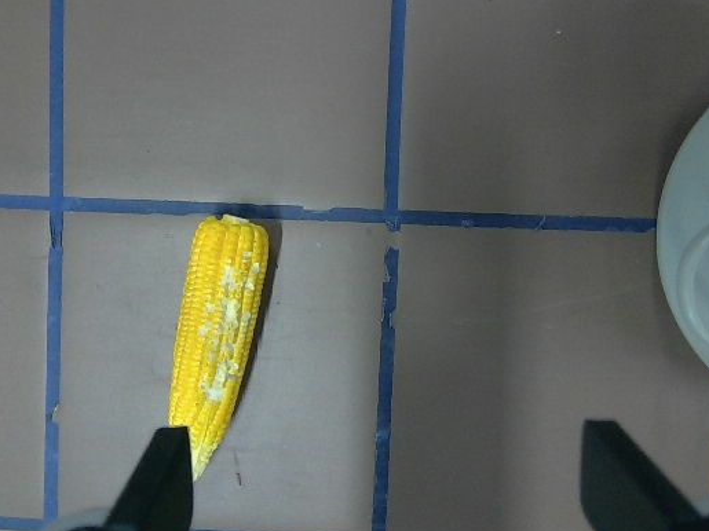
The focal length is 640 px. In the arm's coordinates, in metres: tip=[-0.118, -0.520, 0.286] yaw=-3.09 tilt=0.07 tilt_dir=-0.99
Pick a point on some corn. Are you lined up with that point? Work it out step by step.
Corn: at (231, 248)
Spot straight below the gripper: (363, 272)
Gap right in the image ≈ -0.084 m
Gap up in the image ≈ 0.021 m
Image right, in the arm's axes = (cos(yaw), sin(yaw)) = (cos(-3.09), sin(-3.09)) = (-0.999, -0.052)
Image up, in the arm's axes = (-sin(yaw), cos(yaw)) = (0.052, -0.999)
Move = gap right × image right + gap up × image up = -0.084 × (-0.999, -0.052) + 0.021 × (0.052, -0.999) = (0.085, -0.017) m
Target = tip + move = (-0.118, -0.520) + (0.085, -0.017) = (-0.033, -0.537) m
Length of the move = √(0.085² + (-0.017)²) = 0.087 m
Lined up (within 0.02 m)? 0.087 ≥ 0.02, so no
